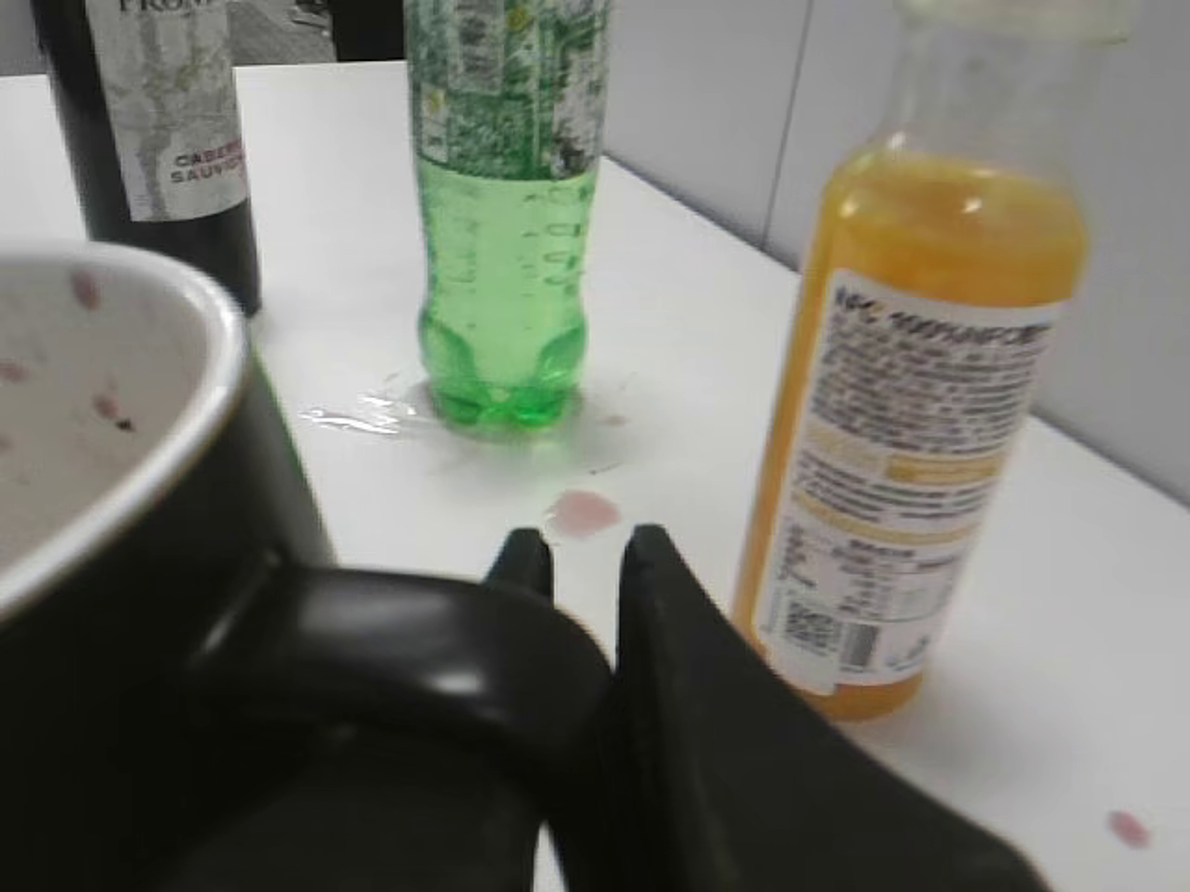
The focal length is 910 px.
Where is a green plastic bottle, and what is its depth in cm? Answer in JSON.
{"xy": [506, 73], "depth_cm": 24.6}
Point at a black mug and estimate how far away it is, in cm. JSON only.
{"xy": [192, 660], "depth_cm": 7.0}
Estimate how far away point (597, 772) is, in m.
0.076
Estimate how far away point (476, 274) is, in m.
0.284
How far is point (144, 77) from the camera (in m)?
0.301
